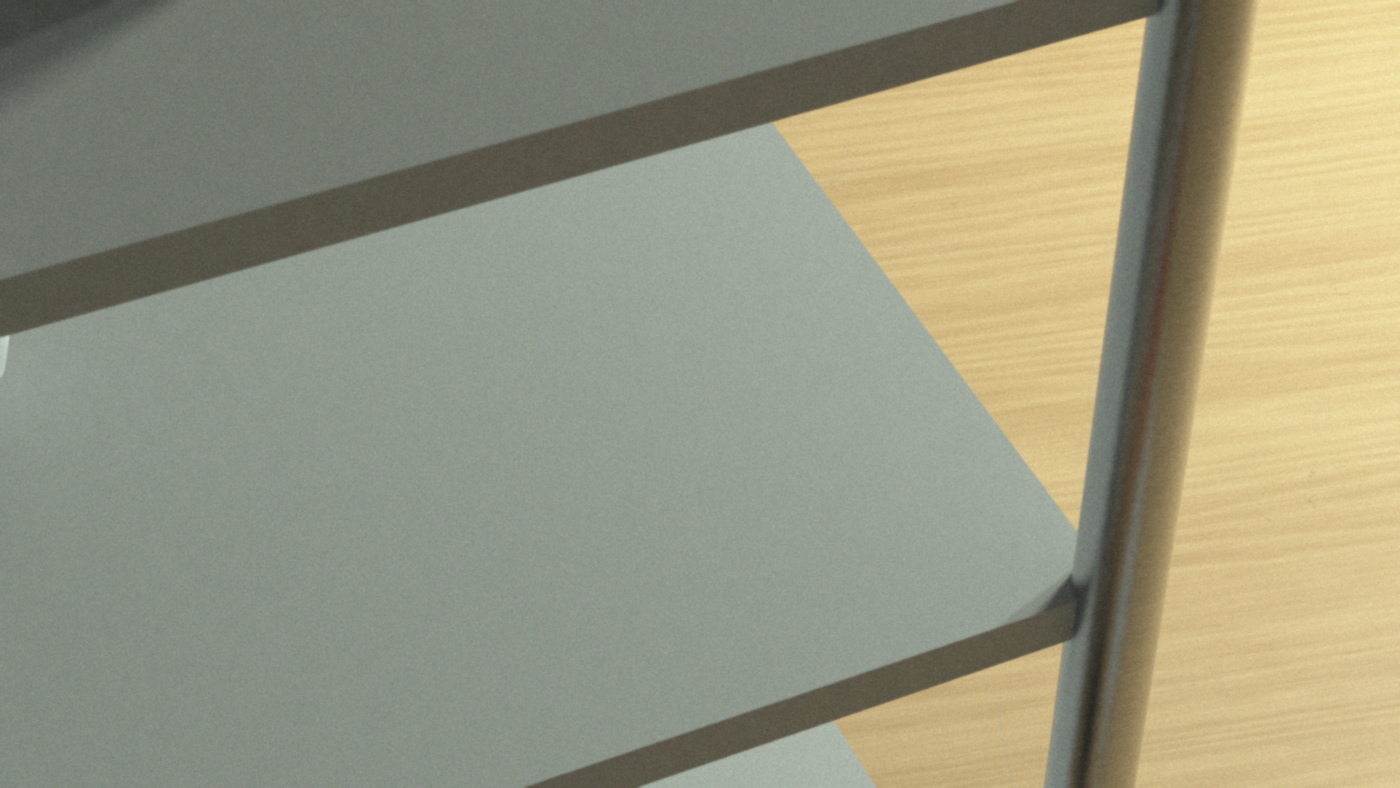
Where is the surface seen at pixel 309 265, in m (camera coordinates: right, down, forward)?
(-0.075, -0.025, 0.684)

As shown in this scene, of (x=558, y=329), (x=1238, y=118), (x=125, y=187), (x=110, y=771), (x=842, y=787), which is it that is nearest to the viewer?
(x=125, y=187)

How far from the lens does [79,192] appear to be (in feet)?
1.589

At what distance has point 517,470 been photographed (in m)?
0.644

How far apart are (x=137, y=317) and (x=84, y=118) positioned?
0.587ft

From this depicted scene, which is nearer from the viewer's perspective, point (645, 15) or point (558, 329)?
point (645, 15)

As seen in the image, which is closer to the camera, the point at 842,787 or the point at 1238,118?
the point at 1238,118

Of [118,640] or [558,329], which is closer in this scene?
[118,640]

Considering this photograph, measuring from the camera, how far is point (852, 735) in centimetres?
98.0

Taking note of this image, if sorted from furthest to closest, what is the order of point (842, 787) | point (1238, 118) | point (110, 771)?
point (842, 787) → point (110, 771) → point (1238, 118)

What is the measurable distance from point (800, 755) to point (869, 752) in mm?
200

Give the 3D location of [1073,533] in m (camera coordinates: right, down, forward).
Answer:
(0.067, 0.025, 0.635)

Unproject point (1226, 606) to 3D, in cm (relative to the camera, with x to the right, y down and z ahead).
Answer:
(15.1, 6.1, 101.8)

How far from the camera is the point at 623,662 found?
2.003 ft

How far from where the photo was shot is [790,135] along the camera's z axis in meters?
1.169

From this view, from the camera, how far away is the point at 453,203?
0.497m

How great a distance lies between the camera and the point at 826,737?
0.783m

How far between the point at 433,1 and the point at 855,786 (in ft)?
0.990

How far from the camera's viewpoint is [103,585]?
2.038ft

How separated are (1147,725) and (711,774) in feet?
0.799

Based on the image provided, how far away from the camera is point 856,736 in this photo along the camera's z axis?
3.215 ft

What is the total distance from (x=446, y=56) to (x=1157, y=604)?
183 millimetres

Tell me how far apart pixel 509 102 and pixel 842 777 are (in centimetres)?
30.7
